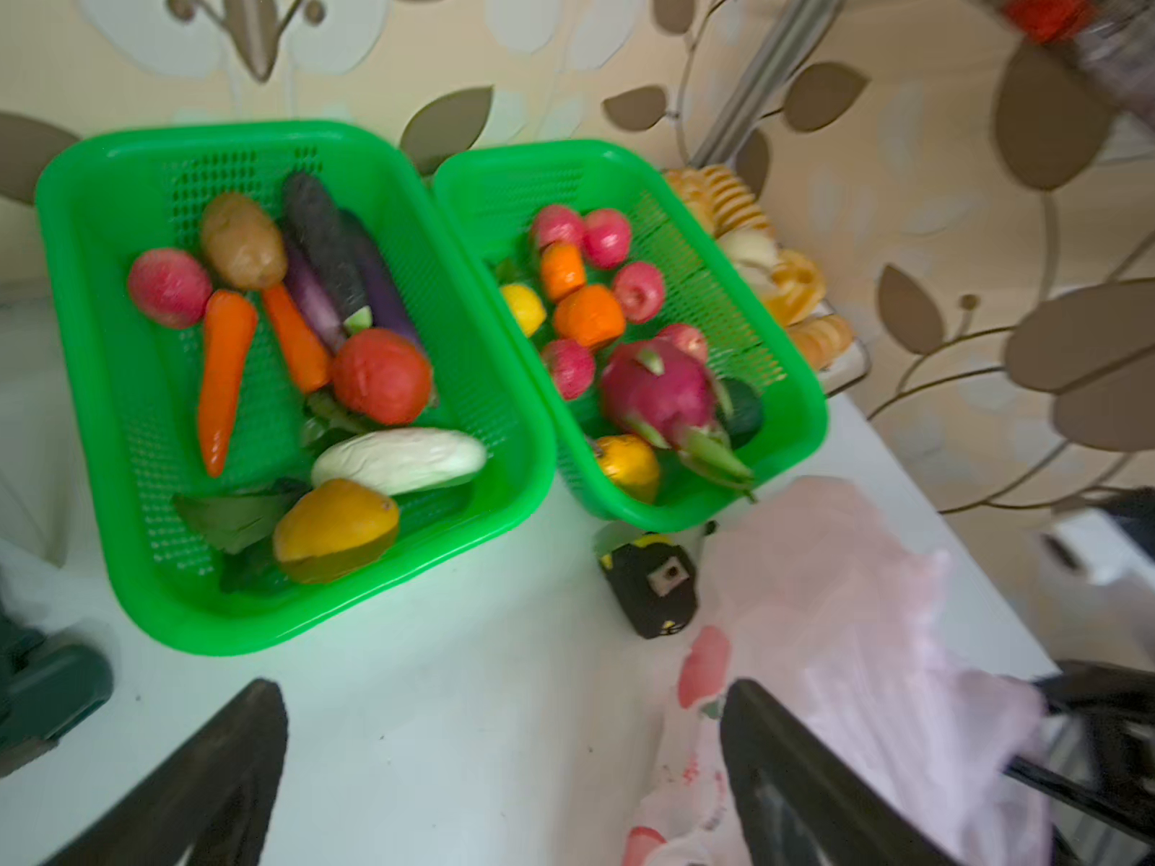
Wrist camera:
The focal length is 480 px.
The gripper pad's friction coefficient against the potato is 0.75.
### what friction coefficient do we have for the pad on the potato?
0.75

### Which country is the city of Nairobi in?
Nairobi is in Kenya.

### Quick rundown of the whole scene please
Two green plastic baskets of produce sit on a white table against a wall with a leaf pattern. One holds mostly vegetables such as carrots and a potato, the other mostly fruit. Some bread-like items sit behind them, and a pale pink bag or cloth lies in front on the right.

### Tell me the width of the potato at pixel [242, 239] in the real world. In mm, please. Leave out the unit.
60

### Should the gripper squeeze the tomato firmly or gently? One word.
Gently

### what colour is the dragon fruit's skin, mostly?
Pinkish red

